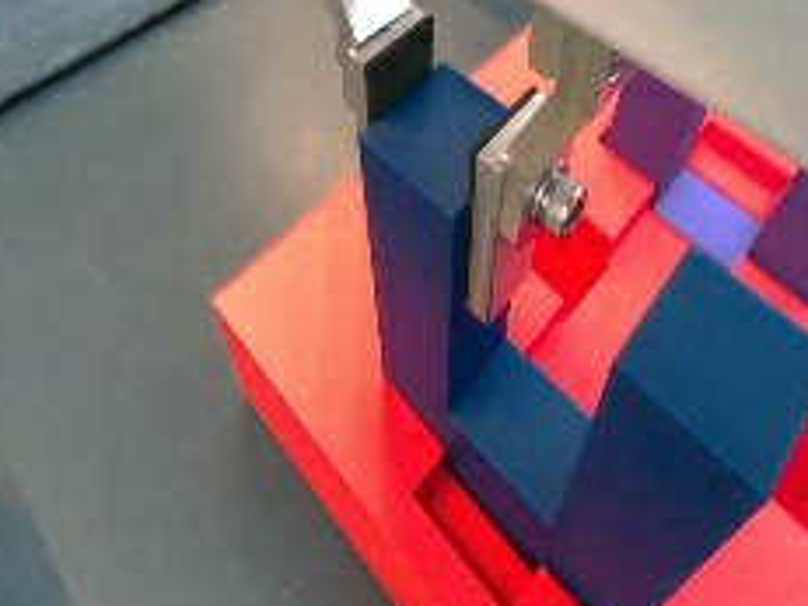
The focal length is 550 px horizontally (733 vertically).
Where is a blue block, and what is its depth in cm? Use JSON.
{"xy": [704, 408], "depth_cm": 10.4}
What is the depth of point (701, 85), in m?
0.07
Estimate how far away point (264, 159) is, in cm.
31.6
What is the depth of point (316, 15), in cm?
37.5
